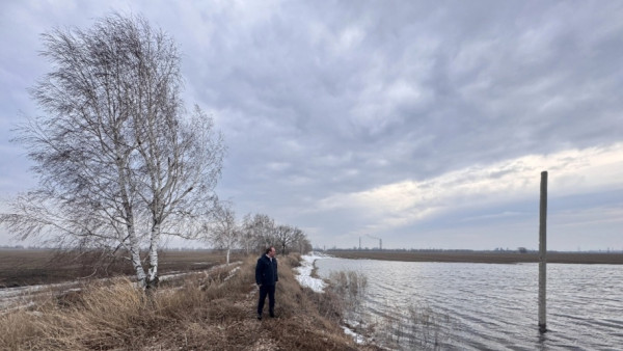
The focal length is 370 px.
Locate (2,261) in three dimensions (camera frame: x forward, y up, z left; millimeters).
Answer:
(61344, -14173, 51108)

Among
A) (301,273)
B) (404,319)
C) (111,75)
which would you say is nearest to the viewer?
(111,75)

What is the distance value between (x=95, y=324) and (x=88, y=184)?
5.31 meters

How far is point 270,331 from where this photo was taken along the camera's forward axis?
9305mm

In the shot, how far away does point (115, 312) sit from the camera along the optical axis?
8.99 meters

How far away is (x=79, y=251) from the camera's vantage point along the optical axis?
12211 mm

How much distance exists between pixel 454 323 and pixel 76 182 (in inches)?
657

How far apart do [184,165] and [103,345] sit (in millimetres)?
7762

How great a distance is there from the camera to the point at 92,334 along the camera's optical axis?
8.10 m

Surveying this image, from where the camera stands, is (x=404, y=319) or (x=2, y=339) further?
(x=404, y=319)

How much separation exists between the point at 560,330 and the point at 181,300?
15.6 m

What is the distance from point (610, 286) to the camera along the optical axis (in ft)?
108

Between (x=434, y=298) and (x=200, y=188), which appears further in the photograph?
(x=434, y=298)

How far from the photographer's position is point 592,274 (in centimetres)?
4694

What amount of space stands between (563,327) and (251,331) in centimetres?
1489

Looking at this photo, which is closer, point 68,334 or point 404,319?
point 68,334

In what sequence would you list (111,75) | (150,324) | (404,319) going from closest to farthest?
(150,324), (111,75), (404,319)

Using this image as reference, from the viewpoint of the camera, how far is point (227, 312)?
10820 millimetres

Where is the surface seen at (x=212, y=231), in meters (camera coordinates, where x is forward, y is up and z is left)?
(15.54, -2.33, 4.16)

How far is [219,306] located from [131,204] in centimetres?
484

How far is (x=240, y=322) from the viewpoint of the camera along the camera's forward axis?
9.92m

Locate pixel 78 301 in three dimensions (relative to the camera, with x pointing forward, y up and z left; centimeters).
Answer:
(1068, -363, 671)

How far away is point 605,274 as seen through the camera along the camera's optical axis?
154ft
